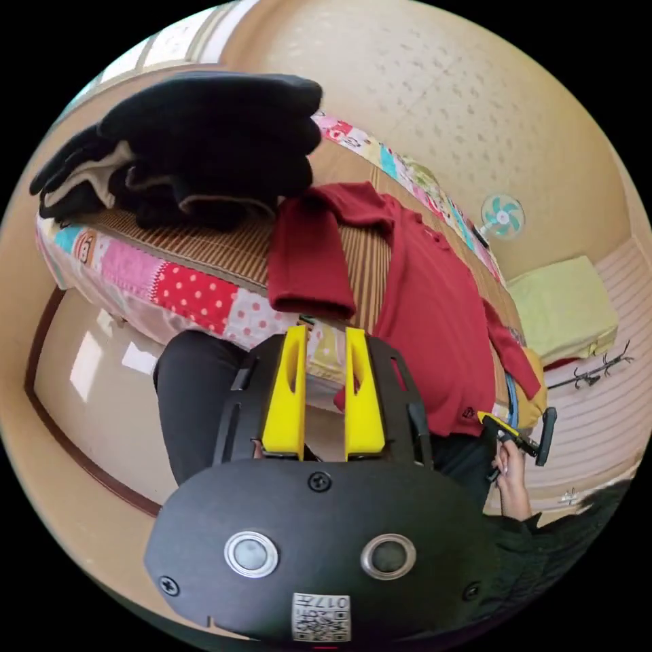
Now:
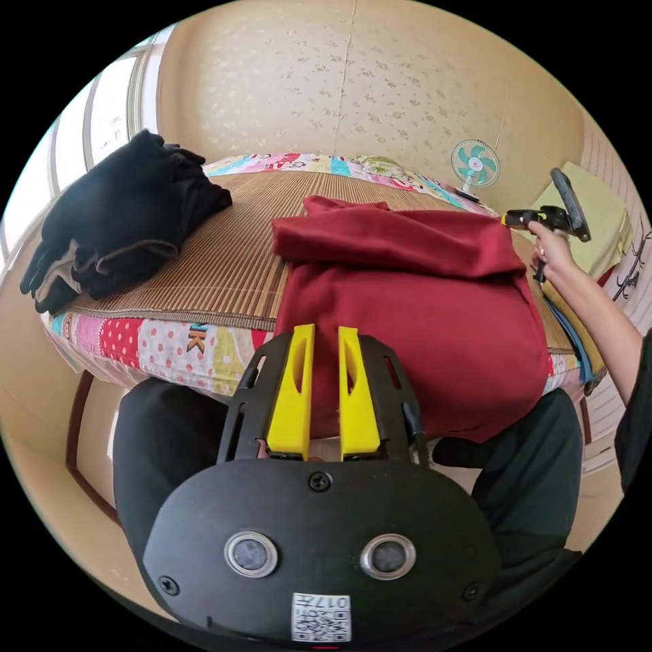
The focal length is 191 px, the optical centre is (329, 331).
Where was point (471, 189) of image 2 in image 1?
[486, 233]
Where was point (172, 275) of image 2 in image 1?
[261, 242]
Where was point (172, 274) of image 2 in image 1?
[261, 241]
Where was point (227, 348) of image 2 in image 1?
[325, 340]
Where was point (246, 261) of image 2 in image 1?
hidden
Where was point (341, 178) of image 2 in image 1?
[391, 182]
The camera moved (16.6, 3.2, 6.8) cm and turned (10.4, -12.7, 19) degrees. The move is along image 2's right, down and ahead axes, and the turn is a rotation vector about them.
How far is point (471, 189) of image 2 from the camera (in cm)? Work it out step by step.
Match in image 1: (486, 233)
Lens distortion: too large to triangulate
Depth ≈ 102.2 cm
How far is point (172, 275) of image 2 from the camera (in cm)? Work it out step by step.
Match in image 1: (261, 242)
Lens distortion: too large to triangulate
Depth ≈ 22.4 cm
